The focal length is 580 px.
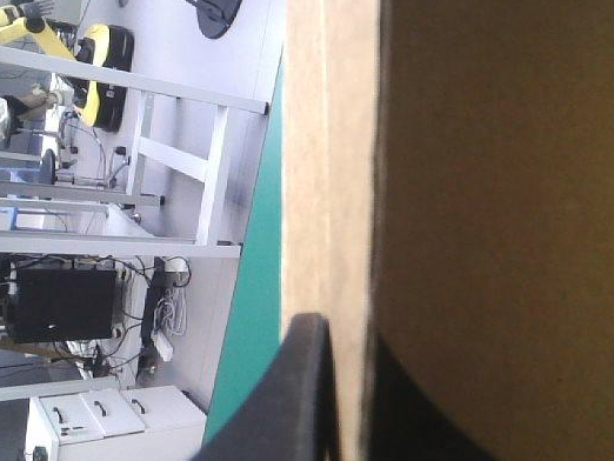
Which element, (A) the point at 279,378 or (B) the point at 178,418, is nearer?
(A) the point at 279,378

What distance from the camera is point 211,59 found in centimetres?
230.0

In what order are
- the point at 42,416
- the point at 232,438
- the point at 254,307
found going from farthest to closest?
the point at 42,416 → the point at 254,307 → the point at 232,438

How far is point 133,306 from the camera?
2554 millimetres

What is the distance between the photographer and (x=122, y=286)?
8.463 ft

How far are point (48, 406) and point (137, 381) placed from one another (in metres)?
0.631

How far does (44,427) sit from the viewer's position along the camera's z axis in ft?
6.084

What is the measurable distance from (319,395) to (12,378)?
3.020 m

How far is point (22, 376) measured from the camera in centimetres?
274.8

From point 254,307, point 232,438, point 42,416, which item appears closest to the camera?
point 232,438

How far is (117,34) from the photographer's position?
3.205 m

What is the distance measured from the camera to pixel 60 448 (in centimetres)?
175.8

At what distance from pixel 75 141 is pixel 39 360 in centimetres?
154.4

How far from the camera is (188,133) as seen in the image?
242.1 centimetres

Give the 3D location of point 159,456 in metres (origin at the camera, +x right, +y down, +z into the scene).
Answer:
(-0.469, 0.722, 1.929)

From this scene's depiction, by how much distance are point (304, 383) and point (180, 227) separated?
239.7cm

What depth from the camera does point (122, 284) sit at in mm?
2580

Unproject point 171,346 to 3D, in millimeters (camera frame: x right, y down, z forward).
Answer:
(-547, 467, 2408)

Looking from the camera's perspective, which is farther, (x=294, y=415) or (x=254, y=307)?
(x=254, y=307)

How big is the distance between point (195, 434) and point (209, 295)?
0.476 meters

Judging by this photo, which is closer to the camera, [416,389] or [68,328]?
[416,389]

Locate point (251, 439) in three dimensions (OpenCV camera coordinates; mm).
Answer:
(-7, 26, 76)

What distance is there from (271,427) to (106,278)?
256.3cm
